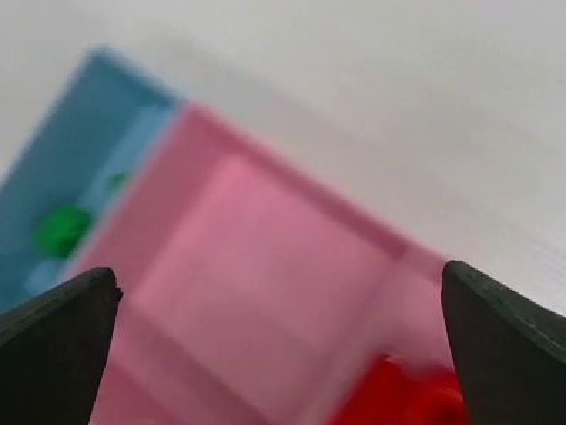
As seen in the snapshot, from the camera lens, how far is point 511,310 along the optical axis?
10.4cm

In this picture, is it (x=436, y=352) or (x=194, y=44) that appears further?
(x=194, y=44)

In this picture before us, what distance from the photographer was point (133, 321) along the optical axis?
0.36 metres

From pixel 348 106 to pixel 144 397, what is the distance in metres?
0.22

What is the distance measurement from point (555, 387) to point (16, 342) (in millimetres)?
88

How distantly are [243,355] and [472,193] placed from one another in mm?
165

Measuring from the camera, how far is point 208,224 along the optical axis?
362mm

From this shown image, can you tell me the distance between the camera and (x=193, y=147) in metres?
0.34

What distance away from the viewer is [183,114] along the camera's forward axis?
31.4cm

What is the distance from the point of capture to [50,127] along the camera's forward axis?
35.1 cm

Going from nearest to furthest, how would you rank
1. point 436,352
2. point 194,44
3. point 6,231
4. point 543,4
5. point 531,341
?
1. point 531,341
2. point 436,352
3. point 543,4
4. point 6,231
5. point 194,44

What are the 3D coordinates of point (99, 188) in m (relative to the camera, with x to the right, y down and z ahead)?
(-0.127, -0.016, 0.394)

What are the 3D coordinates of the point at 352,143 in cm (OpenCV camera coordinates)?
(4.3, -4.3, 34.8)

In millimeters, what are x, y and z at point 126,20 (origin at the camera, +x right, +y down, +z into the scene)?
(-116, -143, 418)

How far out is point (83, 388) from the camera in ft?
0.41

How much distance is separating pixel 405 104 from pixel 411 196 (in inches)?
2.27

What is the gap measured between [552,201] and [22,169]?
0.31 metres

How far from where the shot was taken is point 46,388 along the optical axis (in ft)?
0.35

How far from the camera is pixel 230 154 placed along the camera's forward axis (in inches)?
14.10

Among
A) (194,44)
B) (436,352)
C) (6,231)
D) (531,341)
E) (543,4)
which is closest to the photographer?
(531,341)

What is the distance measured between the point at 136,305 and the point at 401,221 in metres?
0.18

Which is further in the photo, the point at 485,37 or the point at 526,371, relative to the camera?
the point at 485,37

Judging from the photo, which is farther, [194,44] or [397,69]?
[194,44]
